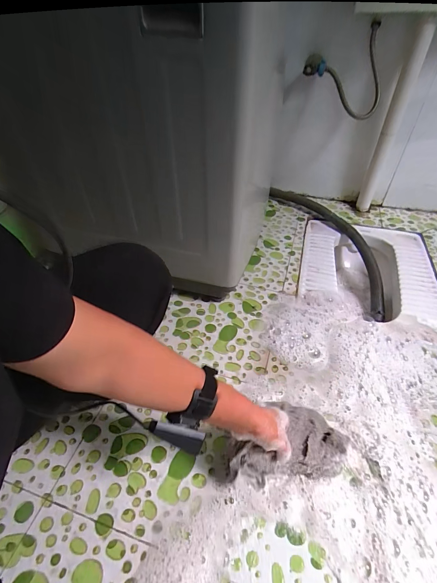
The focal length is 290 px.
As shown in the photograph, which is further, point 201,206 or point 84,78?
point 201,206

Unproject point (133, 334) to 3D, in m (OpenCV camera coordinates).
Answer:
(-0.095, 0.049, 0.325)

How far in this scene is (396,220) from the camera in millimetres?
1099

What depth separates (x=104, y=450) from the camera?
20.49 inches

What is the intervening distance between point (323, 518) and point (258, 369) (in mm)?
273

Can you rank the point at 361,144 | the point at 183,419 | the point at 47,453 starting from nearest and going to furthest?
the point at 183,419 < the point at 47,453 < the point at 361,144

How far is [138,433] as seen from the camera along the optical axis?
54.3 cm

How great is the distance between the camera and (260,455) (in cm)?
42.9

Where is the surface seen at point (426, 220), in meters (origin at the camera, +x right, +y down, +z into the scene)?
(0.788, -0.268, 1.098)

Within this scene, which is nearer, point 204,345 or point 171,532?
point 171,532

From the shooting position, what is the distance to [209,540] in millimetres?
435

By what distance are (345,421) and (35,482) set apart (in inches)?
22.16

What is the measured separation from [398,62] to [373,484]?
1.104m

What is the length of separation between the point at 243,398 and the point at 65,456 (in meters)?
0.362

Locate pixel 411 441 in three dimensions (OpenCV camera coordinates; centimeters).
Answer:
(35.6, 27.6, 53.2)

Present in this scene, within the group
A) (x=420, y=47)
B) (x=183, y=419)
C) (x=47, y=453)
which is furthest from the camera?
(x=420, y=47)

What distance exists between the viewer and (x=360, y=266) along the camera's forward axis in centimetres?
104.3

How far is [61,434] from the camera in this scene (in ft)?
1.781

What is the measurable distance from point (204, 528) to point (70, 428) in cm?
30.1

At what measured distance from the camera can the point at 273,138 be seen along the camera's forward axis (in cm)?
97.9

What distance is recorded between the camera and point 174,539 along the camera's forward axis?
436 mm

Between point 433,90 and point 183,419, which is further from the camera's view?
point 433,90

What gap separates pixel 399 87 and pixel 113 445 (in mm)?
1254
